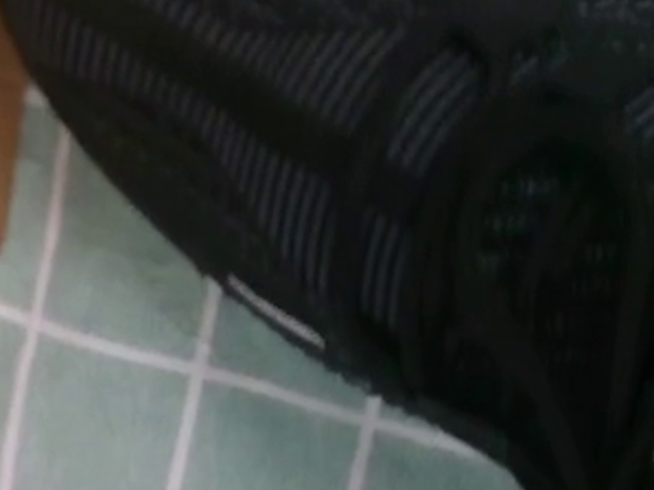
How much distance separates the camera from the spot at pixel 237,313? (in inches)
Approximately 11.2 inches.
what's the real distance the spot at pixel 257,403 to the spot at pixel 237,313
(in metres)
Approximately 0.020 metres.
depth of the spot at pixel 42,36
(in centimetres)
Approximately 25.1 centimetres.
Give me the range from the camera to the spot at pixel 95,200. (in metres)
Approximately 0.293 metres.
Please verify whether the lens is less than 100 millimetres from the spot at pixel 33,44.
No.
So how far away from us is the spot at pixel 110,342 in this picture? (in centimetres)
Approximately 29.6 centimetres.
